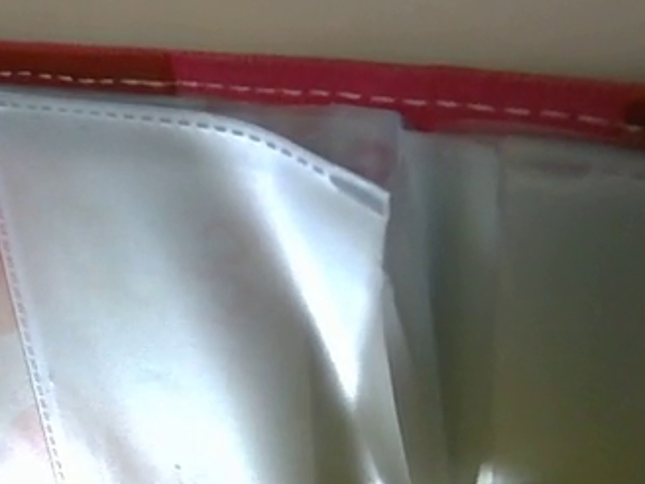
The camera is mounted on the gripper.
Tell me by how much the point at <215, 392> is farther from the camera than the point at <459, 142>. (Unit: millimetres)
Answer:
25
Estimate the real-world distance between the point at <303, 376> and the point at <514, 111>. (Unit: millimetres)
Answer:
36
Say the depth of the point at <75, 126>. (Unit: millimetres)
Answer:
83
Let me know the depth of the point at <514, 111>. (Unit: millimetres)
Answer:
63
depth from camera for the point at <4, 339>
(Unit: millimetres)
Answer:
106
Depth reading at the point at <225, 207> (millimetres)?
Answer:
77
